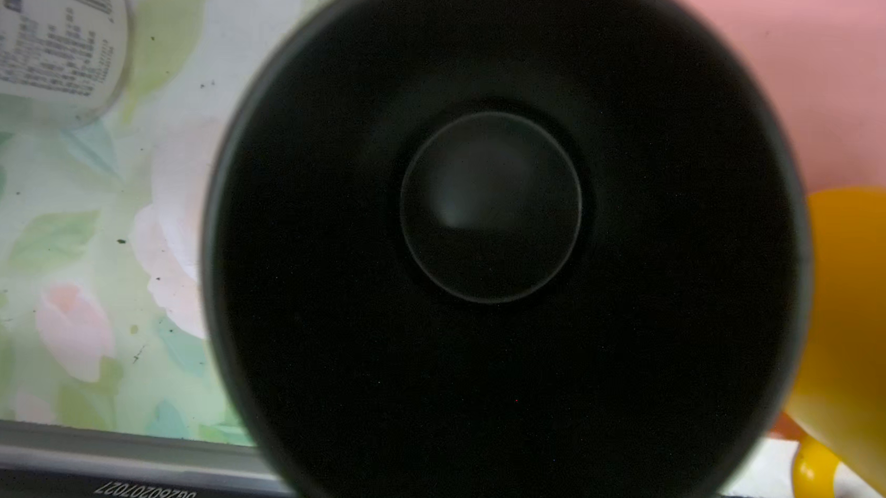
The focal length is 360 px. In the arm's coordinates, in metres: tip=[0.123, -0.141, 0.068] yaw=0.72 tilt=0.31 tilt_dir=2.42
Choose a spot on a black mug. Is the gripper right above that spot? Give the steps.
Black mug: pixel (491, 208)
Going straight down, the gripper lands at: (483, 333)
Offset right in the image ≈ 0.004 m
Offset up in the image ≈ 0.051 m
Image right, in the arm's axes = (cos(yaw), sin(yaw)) = (cos(0.72), sin(0.72)) = (0.752, 0.659)
Image up, in the arm's axes = (-sin(yaw), cos(yaw)) = (-0.659, 0.752)
Move = offset right × image right + offset up × image up = 0.004 × (0.752, 0.659) + 0.051 × (-0.659, 0.752) = (-0.031, 0.041) m
Target = tip + move = (0.123, -0.141) + (-0.031, 0.041) = (0.092, -0.100) m
Distance to move = √((-0.031)² + 0.041²) = 0.051 m
Lined up (within 0.02 m)? 0.051 ≥ 0.02, so no
